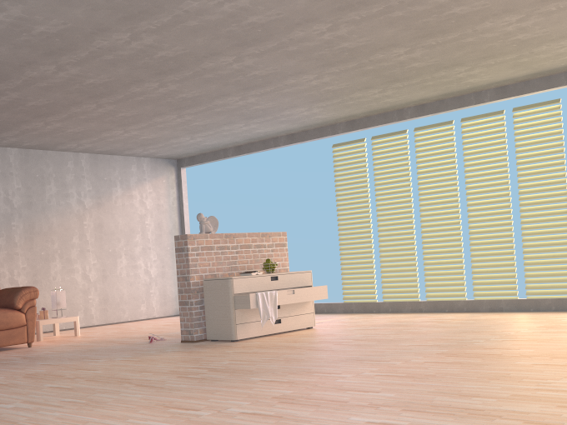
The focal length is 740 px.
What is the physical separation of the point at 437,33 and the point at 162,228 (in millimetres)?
6603

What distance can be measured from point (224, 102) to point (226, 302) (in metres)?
2.27

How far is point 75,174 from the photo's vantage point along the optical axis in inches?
416

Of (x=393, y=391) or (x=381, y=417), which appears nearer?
(x=381, y=417)

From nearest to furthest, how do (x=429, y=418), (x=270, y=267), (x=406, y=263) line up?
1. (x=429, y=418)
2. (x=270, y=267)
3. (x=406, y=263)

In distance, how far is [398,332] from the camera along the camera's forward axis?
6735 mm

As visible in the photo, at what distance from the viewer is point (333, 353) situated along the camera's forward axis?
5522 millimetres

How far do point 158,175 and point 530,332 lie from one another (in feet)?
23.4

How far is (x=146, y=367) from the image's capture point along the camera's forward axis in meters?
5.58

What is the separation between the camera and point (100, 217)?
35.4ft

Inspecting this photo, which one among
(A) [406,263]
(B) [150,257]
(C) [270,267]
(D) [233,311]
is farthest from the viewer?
(B) [150,257]

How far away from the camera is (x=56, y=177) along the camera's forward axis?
1036cm

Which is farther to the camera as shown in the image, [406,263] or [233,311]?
[406,263]

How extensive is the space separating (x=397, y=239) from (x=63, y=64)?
451cm

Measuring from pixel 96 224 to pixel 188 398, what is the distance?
7064 millimetres

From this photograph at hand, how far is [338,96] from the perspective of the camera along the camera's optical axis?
26.4ft

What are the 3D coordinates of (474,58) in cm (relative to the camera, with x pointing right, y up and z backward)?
(176, 142, -683)

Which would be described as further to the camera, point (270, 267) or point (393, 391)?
point (270, 267)

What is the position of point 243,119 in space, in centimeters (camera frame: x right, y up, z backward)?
(-47, 111, -901)

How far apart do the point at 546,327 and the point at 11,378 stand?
4.31m

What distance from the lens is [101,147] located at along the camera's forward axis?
10.3 m

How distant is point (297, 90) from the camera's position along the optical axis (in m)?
7.67

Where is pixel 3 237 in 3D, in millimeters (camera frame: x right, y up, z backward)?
(-3602, -335, -9724)
